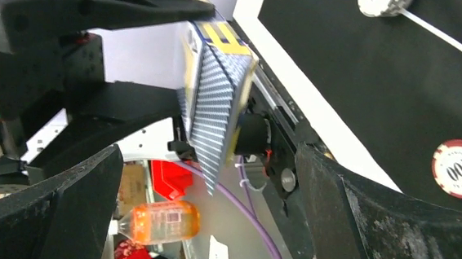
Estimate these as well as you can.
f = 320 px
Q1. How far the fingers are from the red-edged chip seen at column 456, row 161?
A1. 0.198 m.

